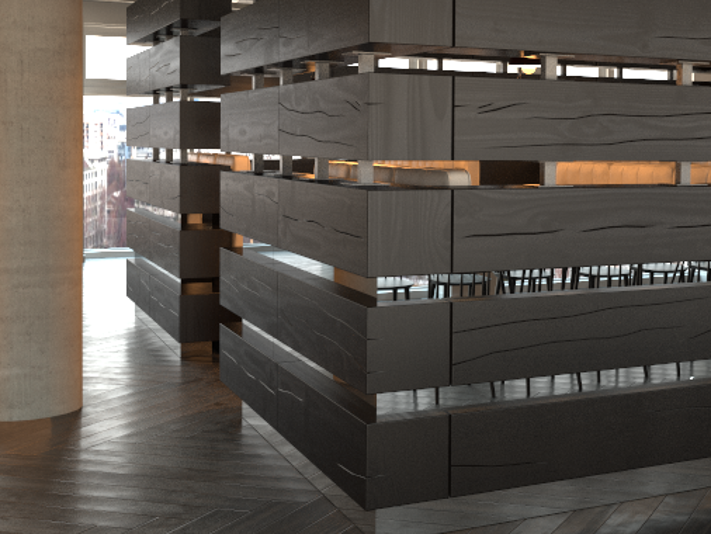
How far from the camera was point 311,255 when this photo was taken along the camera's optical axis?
4.63 meters

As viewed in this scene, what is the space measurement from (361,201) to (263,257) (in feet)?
5.51

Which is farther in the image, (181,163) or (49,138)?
(181,163)

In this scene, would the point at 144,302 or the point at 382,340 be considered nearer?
the point at 382,340

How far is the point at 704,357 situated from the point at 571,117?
1.10 meters

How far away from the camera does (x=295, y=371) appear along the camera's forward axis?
196 inches

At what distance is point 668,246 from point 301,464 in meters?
1.77

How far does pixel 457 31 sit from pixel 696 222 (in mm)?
1191

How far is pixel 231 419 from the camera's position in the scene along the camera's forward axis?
6.09 meters

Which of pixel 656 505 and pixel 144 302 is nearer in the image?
pixel 656 505

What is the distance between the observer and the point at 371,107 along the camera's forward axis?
3.92 m

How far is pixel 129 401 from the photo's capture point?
661cm

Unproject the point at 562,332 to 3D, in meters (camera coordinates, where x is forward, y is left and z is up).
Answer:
(4.20, -0.74, -0.24)

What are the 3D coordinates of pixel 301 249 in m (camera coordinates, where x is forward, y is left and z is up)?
(4.77, 0.19, 0.07)

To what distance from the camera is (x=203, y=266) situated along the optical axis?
7513 millimetres

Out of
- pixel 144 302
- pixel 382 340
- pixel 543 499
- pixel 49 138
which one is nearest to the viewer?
pixel 382 340

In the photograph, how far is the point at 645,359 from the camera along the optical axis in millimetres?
4310

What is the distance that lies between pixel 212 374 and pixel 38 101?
1.93 metres

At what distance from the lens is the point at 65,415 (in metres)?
6.34

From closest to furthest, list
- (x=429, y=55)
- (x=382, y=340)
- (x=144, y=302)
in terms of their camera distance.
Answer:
(x=382, y=340), (x=144, y=302), (x=429, y=55)

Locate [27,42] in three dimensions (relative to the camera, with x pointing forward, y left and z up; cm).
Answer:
(608, 150, 108)

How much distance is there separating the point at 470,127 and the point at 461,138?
0.05 m

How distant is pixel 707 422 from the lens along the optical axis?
4.42 metres
